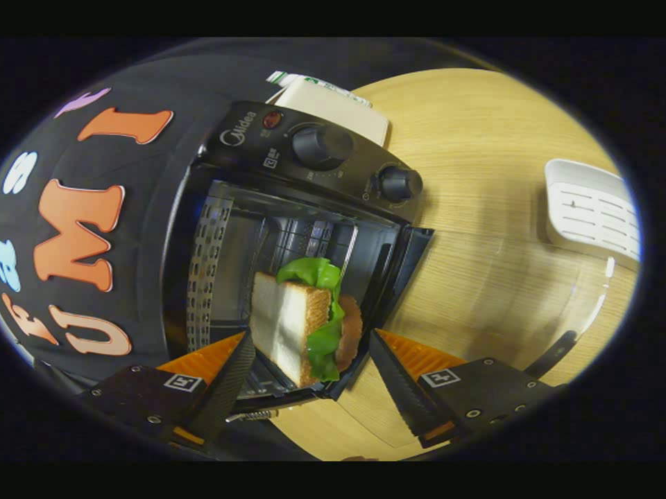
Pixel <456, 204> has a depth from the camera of 176 millimeters.
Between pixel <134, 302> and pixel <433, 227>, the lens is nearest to pixel <433, 227>.
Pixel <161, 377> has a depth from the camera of 60 millimeters.
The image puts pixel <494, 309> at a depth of 131 millimeters.
